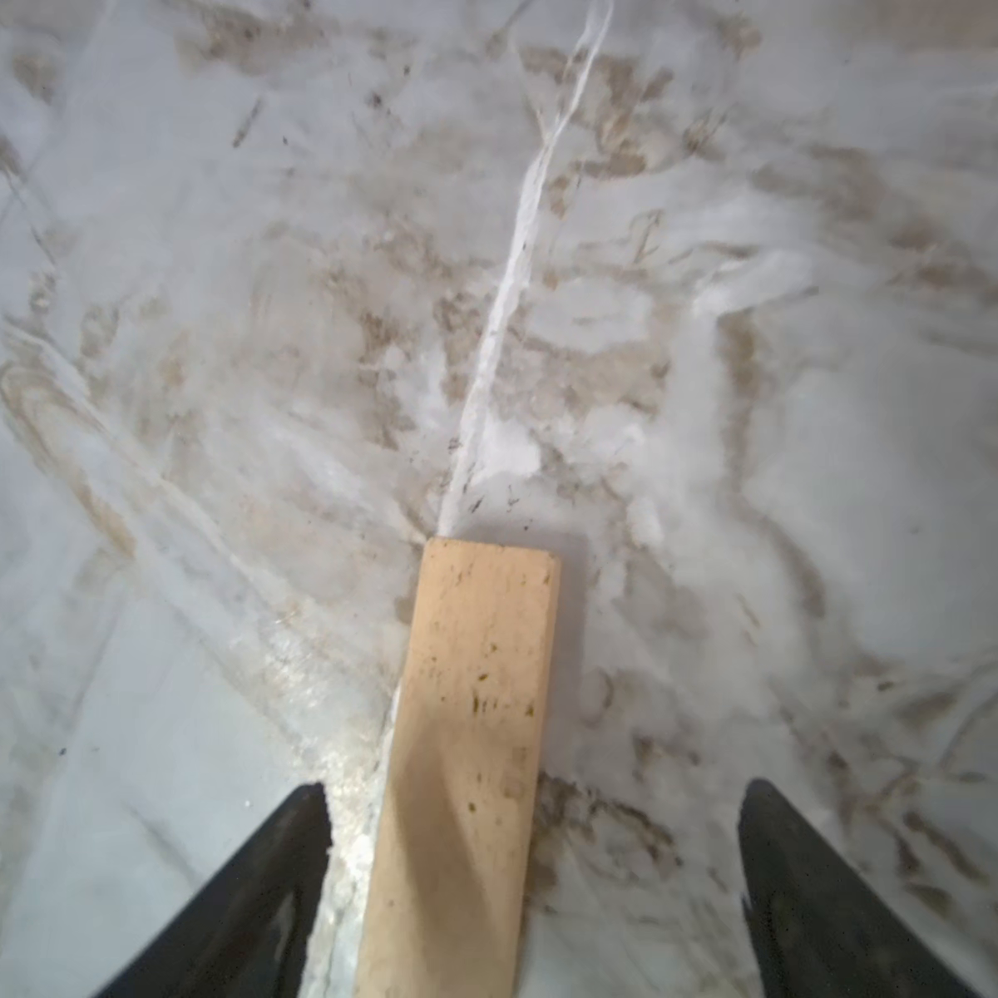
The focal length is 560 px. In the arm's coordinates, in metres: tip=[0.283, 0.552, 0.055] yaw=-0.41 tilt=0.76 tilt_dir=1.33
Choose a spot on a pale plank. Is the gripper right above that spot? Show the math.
Pale plank: pixel (472, 734)
Going straight down, the gripper lands at: (556, 784)
Error right in the picture ≈ -0.015 m
Error up in the picture ≈ 0.010 m
Picture right, in the arm's axes = (cos(yaw), sin(yaw)) = (cos(-0.41), sin(-0.41)) = (0.917, -0.399)
Picture up, in the arm's axes = (-sin(yaw), cos(yaw)) = (0.399, 0.917)
Move = error right × picture right + error up × picture up = -0.015 × (0.917, -0.399) + 0.010 × (0.399, 0.917) = (-0.010, 0.015) m
Target = tip + move = (0.283, 0.552) + (-0.010, 0.015) = (0.273, 0.567) m
Length of the move = √((-0.010)² + 0.015²) = 0.018 m
Lined up (within 0.02 m)? 0.018 < 0.02, so yes
